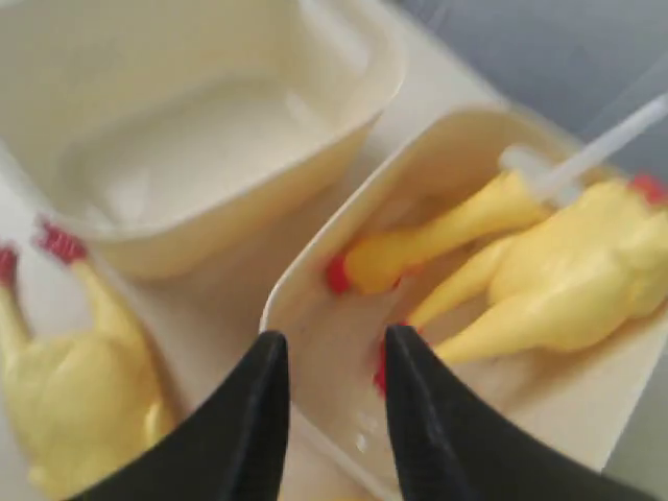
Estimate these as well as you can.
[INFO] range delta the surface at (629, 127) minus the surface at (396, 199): -114 millimeters
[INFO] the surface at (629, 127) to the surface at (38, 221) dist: 407 millimeters
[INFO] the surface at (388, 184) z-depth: 340 millimeters
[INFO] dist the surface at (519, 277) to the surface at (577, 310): 38 millimeters
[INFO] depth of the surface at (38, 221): 384 millimeters
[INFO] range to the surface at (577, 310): 289 millimeters
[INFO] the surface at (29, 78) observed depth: 333 millimeters
